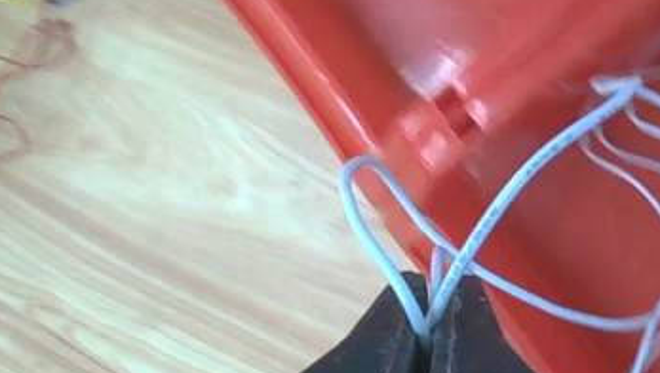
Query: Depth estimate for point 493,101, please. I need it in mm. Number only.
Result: 223
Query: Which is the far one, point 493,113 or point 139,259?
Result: point 139,259
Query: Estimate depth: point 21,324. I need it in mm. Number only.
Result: 415
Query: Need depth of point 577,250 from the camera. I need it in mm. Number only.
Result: 290
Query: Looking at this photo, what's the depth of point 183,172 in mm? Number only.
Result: 368
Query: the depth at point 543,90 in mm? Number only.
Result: 219
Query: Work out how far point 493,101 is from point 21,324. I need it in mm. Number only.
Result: 284
